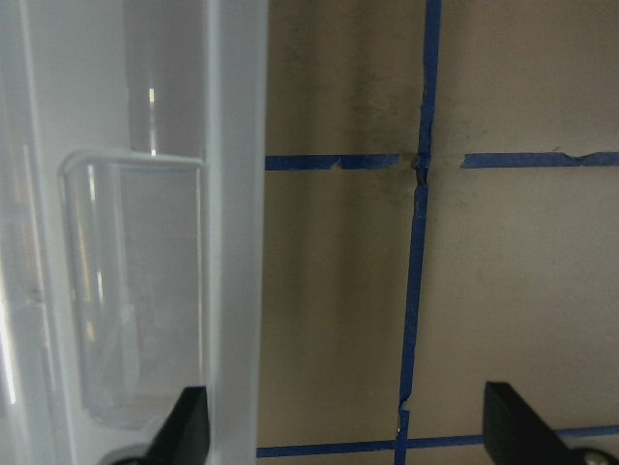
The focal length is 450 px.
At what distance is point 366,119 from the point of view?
300 mm

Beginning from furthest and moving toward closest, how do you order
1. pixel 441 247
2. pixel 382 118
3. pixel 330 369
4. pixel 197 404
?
pixel 330 369, pixel 441 247, pixel 382 118, pixel 197 404

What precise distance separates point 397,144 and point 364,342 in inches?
6.01

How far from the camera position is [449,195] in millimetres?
319

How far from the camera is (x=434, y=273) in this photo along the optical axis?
0.34 metres

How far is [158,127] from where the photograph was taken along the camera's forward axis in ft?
0.94

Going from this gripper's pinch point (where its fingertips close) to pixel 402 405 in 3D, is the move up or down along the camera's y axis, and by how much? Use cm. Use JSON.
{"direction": "down", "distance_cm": 8.4}

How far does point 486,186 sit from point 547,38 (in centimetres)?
10.4

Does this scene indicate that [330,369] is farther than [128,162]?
Yes

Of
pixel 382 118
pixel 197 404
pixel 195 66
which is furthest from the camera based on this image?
pixel 382 118

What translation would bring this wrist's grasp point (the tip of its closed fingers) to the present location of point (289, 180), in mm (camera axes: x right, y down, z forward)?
(-28, -94, 148)

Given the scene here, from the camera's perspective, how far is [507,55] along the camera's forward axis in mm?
295

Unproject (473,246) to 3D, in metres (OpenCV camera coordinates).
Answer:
(0.117, 0.013, 0.332)

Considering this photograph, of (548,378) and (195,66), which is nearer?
(195,66)

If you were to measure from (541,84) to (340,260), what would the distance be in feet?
0.60

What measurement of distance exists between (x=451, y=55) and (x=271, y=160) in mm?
137

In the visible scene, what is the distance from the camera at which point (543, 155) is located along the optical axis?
316mm

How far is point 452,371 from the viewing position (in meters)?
0.36

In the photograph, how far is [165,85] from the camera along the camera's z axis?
0.28m

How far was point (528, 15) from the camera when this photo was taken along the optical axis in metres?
0.29

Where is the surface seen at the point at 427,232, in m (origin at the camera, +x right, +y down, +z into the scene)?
(0.081, 0.003, 0.326)

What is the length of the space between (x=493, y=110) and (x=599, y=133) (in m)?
0.08

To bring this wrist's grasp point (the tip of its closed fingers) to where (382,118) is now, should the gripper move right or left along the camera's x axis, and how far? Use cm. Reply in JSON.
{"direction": "right", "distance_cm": 3.4}

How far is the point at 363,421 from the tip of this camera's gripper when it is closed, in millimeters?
233

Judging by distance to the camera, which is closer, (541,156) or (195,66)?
(195,66)

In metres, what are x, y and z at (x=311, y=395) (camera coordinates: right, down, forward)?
(-0.003, 0.133, 0.358)

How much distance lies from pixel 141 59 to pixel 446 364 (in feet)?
1.02
